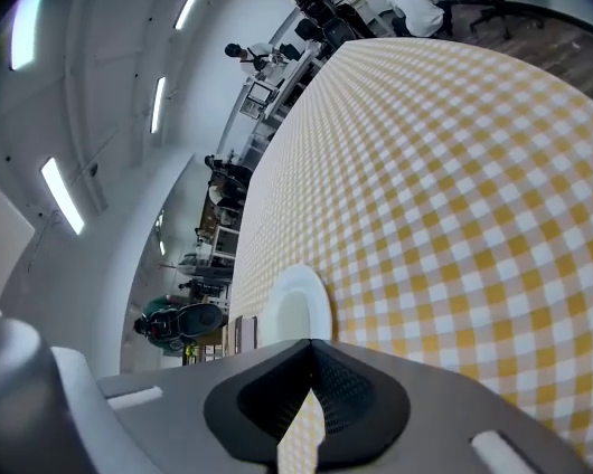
* **farther from lens, the surface at x=327, y=152 or the plate:** the surface at x=327, y=152
